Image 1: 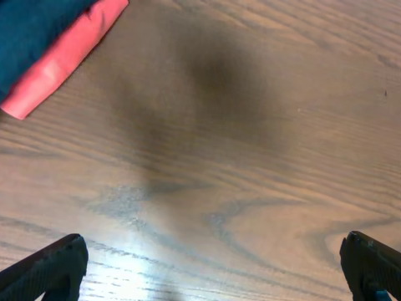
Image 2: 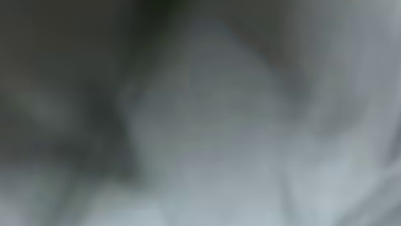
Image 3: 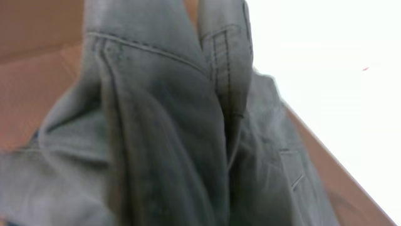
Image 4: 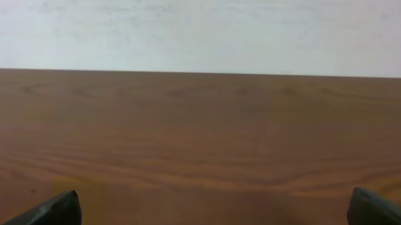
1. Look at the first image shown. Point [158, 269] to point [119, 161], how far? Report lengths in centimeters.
10.8
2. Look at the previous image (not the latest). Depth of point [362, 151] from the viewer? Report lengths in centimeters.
42.3
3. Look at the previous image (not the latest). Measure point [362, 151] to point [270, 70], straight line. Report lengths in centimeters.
26.0
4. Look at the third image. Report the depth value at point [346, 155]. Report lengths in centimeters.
45.0
